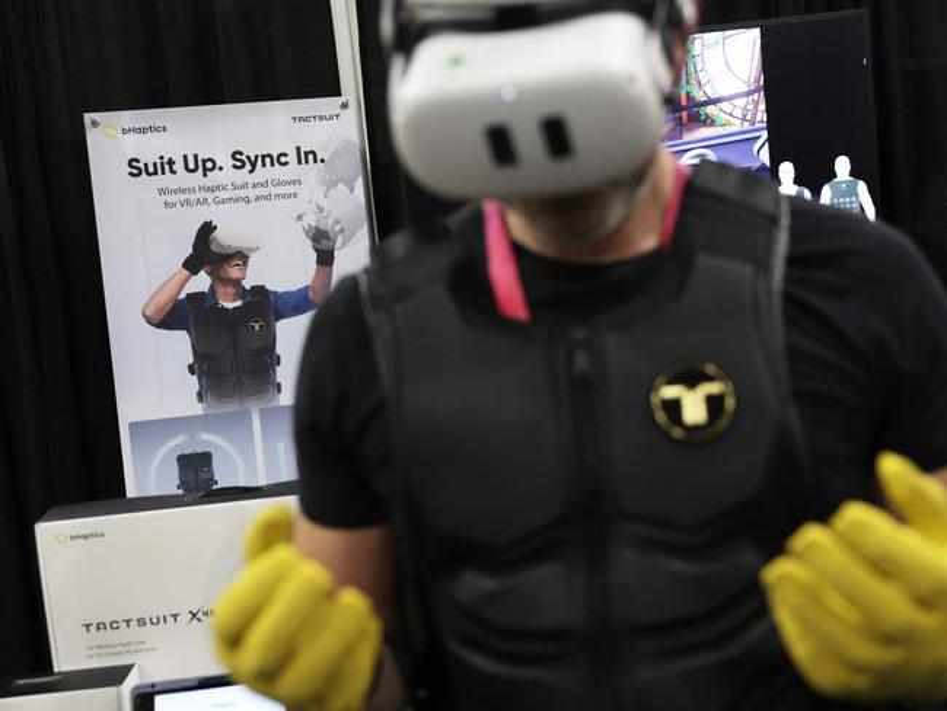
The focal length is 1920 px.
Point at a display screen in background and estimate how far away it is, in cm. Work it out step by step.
Location: (781, 101)
Edges: (673, 95), (873, 105)
Apparent size = sqrt((873 - 673)**2 + (105 - 95)**2) = 200 px
Physical size ~ 41.8 cm
Depth = focal length * physical size / apparent size = 1920 * 41.8 / 200 = 401.3 cm
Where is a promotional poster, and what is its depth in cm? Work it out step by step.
Location: (219, 276)
Edges: (187, 491), (248, 104)
Apparent size = sqrt((248 - 187)**2 + (491 - 104)**2) = 392 px
Physical size ~ 78.7 cm
Depth = focal length * physical size / apparent size = 1920 * 78.7 / 392 = 385.5 cm
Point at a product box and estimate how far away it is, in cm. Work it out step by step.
Location: (143, 577)
Edges: (50, 630), (295, 493)
Apparent size = sqrt((295 - 50)**2 + (630 - 493)**2) = 281 px
Physical size ~ 43.2 cm
Depth = focal length * physical size / apparent size = 1920 * 43.2 / 281 = 295.2 cm
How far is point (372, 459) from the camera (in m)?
2.120
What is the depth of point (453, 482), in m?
2.097
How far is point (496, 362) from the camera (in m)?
2.098
